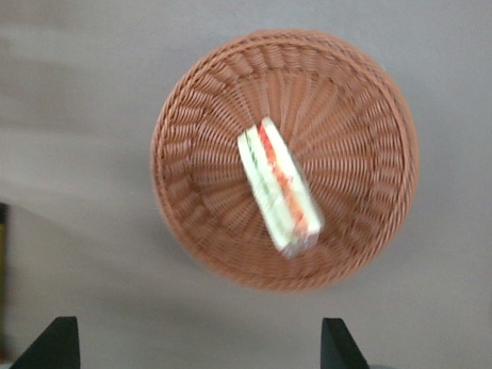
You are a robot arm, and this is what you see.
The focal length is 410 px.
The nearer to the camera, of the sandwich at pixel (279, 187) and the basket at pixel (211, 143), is the sandwich.
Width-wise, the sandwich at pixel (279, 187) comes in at 52 millimeters.
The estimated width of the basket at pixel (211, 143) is 290 millimeters.
